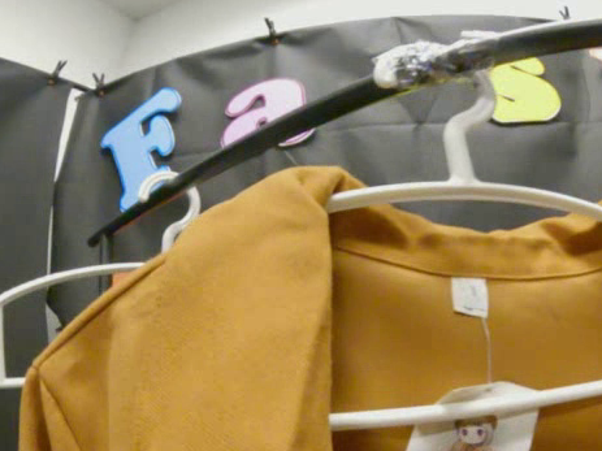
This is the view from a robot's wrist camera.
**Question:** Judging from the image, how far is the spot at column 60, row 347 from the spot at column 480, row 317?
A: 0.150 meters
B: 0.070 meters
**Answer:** A

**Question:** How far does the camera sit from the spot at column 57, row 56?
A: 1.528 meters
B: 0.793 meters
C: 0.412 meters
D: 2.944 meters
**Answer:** A

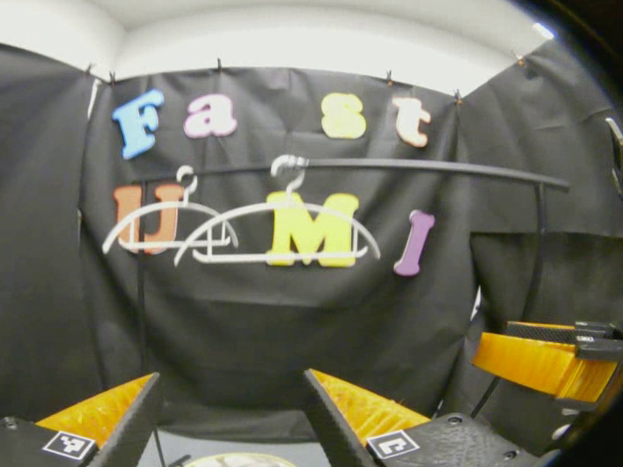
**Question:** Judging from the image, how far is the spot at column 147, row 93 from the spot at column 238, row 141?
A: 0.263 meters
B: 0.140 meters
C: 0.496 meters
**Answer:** C

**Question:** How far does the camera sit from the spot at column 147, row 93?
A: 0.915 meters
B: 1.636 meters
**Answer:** A

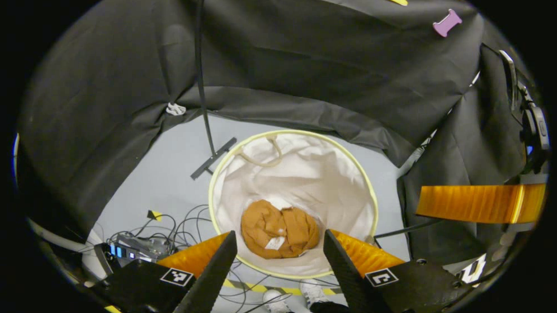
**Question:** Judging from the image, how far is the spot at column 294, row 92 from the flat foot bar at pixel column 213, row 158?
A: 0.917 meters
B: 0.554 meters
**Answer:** B

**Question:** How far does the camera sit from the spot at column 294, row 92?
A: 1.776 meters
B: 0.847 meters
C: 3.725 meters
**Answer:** B

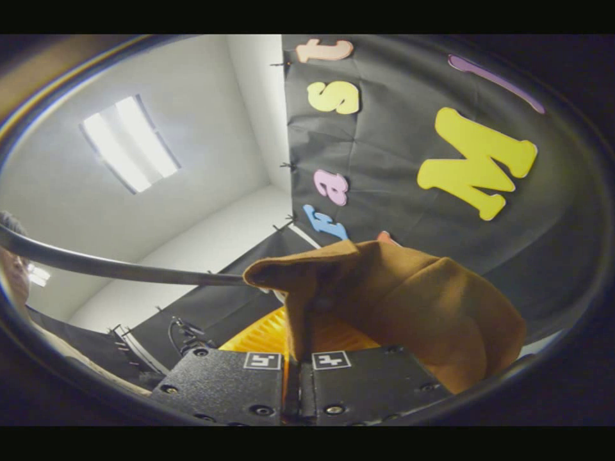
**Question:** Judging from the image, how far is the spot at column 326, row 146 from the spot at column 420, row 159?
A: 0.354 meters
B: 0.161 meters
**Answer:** A

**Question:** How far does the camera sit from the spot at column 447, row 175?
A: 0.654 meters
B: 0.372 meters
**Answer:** B

